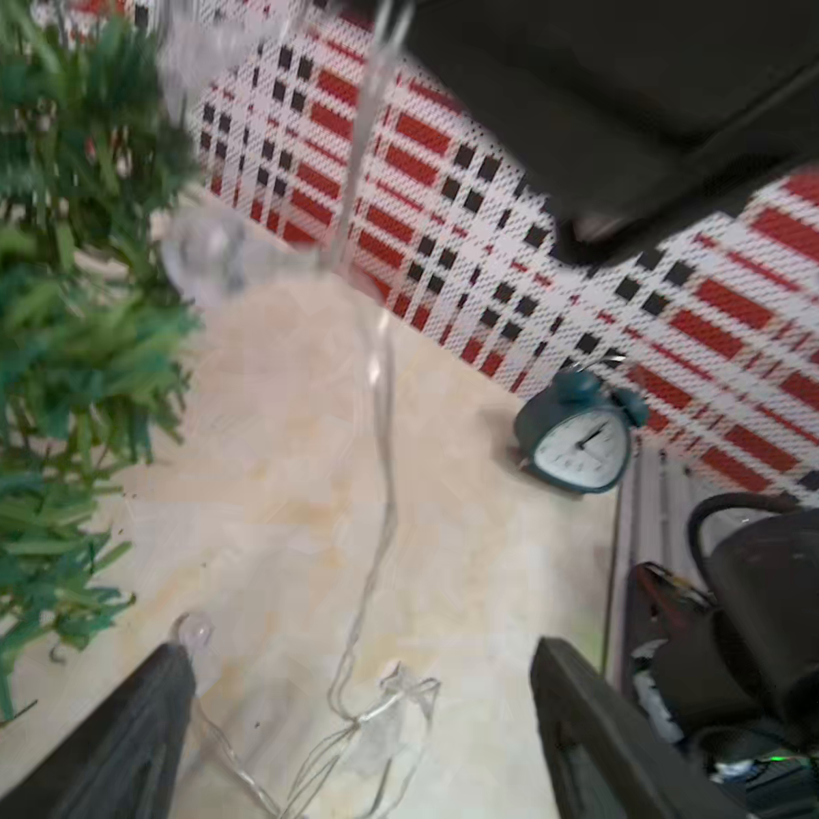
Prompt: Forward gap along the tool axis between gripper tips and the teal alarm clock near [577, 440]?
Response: 27.6 centimeters

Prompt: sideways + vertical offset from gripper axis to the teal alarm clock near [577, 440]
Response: right 18.6 centimeters and down 11.5 centimeters

